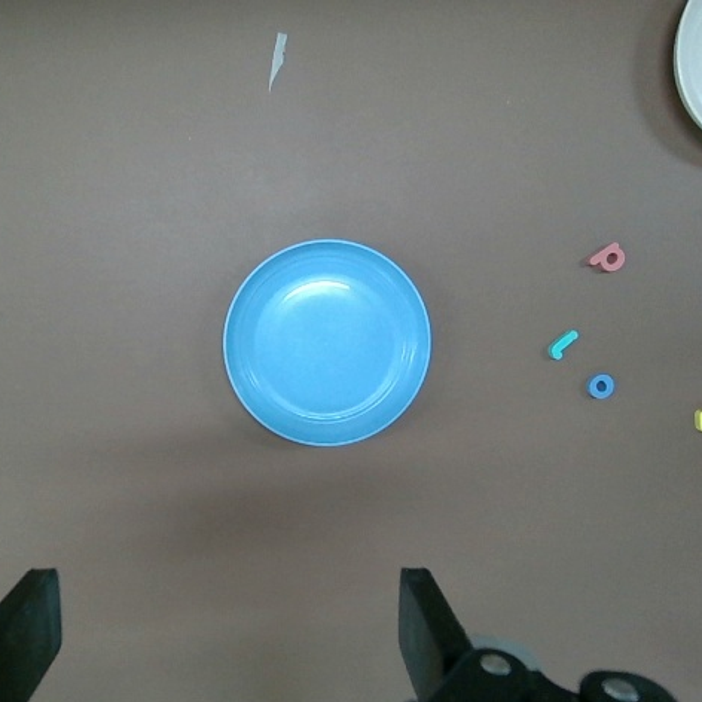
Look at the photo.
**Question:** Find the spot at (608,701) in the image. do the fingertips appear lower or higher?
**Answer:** In the image, the fingertips appear higher than the spot at (608,701).

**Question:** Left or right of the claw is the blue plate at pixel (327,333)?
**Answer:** Going by the photo, right.

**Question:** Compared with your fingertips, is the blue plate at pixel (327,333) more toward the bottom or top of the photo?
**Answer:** The blue plate at pixel (327,333) is nearer the top of the photo than the fingertips.

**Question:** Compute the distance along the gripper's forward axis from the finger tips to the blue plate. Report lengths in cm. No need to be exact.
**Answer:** Around 41 cm forward.

